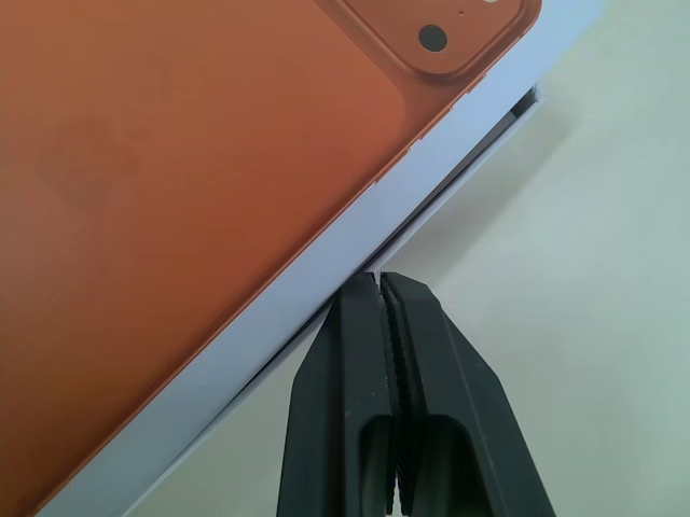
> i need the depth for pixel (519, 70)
Approx. 92 millimeters
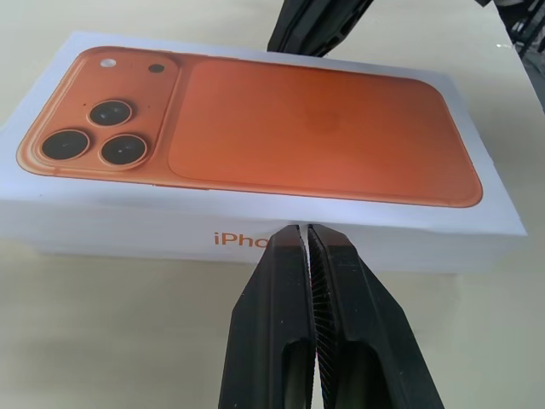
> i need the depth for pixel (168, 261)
Approx. 131 millimeters
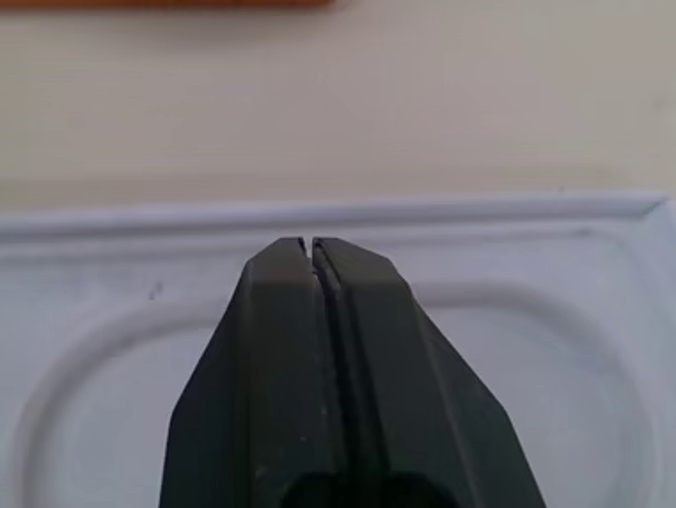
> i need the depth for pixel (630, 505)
Approx. 159 millimeters
